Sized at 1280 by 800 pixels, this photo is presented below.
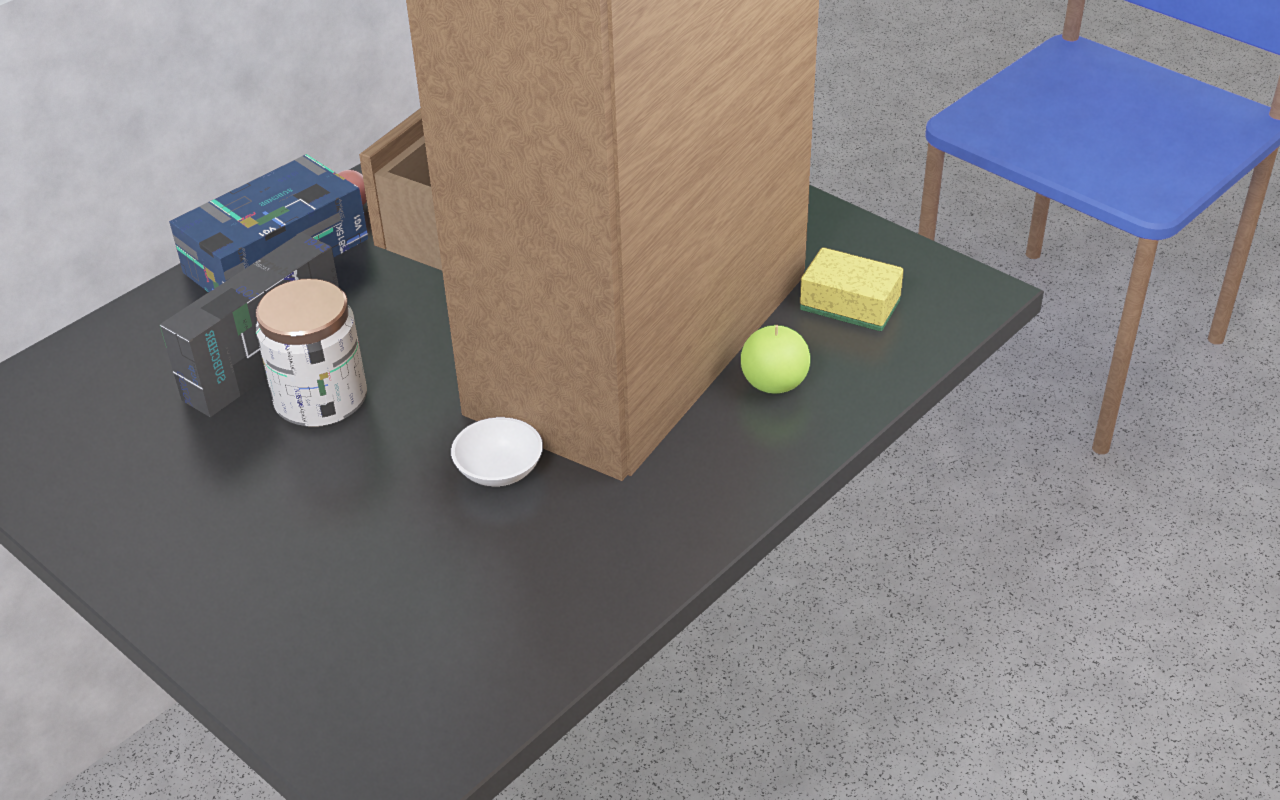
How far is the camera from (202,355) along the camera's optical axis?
4.651 ft

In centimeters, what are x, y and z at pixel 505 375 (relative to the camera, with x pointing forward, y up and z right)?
(138.2, 2.1, -11.7)

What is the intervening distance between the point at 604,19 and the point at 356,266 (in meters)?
0.61

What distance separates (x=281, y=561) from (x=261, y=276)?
0.29 metres

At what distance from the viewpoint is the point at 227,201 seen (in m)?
1.60

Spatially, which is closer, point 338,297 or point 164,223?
point 338,297

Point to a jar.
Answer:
(311, 352)

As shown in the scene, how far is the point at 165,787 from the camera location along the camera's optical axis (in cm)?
216.6

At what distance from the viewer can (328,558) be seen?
4.340ft

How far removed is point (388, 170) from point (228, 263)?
10.36 inches

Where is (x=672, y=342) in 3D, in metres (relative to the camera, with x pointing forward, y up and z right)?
(1.367, 0.050, 0.028)

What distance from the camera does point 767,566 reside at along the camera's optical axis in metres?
2.44

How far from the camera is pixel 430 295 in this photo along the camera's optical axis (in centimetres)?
158.7

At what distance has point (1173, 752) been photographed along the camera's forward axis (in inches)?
85.30

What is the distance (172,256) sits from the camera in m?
1.91

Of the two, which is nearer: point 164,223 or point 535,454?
point 535,454

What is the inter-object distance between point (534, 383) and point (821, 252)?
354 mm
